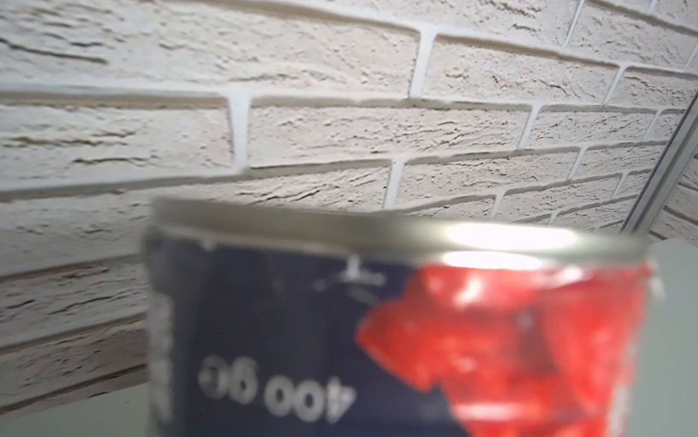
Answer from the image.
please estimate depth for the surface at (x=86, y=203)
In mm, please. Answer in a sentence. From where the picture was taken, the surface at (x=86, y=203) is about 224 mm away.
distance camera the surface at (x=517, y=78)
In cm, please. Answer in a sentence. The z-distance from the camera to the surface at (x=517, y=78) is 36.4 cm.
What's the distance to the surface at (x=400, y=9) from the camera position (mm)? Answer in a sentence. Along the camera's viewing axis, the surface at (x=400, y=9) is 269 mm out.
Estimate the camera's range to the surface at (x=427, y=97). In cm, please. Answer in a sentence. The range from the camera to the surface at (x=427, y=97) is 31.8 cm.
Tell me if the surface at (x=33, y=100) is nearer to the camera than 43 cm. Yep
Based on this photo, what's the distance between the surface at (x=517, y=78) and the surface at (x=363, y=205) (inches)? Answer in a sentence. The segment joining the surface at (x=517, y=78) and the surface at (x=363, y=205) has a length of 7.4 in.
